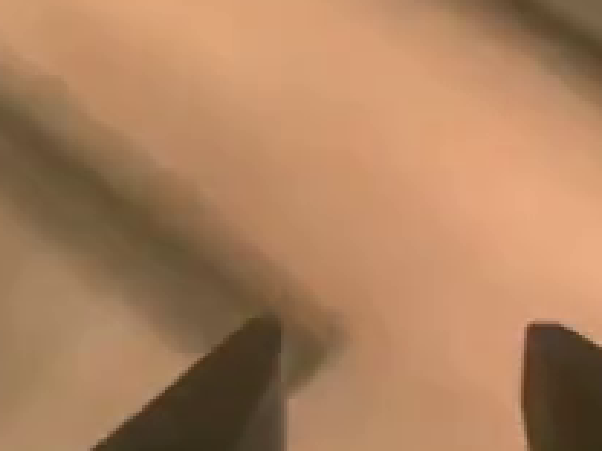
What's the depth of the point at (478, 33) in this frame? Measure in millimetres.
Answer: 426 millimetres
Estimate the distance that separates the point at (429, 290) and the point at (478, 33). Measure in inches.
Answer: 4.7 inches
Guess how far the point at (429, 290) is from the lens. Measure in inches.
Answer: 16.4 inches
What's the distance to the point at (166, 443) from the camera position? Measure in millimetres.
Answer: 73 millimetres
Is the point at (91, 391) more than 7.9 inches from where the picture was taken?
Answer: yes
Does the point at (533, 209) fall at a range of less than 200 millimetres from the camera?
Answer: no
